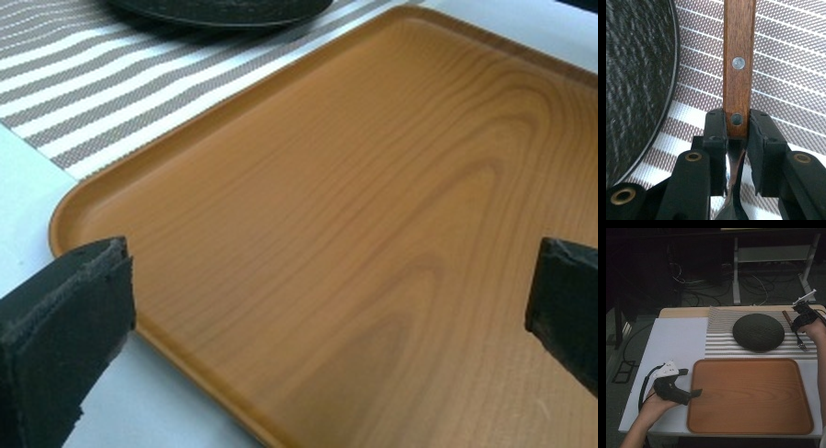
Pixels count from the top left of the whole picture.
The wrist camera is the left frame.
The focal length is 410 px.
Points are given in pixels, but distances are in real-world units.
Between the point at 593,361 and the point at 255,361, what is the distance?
10.6 cm

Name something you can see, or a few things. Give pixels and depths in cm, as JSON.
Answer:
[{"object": "wooden tray", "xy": [419, 204], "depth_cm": 21.8}]

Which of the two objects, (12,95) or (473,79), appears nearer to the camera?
(12,95)

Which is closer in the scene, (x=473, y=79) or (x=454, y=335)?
(x=454, y=335)

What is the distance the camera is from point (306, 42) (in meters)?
0.329

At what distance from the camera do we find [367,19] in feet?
1.230

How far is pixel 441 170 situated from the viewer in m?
0.239

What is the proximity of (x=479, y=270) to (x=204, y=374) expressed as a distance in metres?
0.133

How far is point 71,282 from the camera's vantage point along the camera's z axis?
0.221 feet

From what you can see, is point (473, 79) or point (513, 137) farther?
point (473, 79)

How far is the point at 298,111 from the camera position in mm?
256

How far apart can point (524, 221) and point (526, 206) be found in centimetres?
1.3

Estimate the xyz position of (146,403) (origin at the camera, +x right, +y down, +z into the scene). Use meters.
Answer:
(-0.052, 0.062, 0.137)

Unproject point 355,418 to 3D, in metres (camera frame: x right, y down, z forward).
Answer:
(0.020, 0.068, 0.141)

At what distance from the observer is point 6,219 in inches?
6.99

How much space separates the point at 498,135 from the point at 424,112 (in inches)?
1.99

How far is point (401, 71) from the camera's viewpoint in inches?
12.20

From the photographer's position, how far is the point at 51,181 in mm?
195
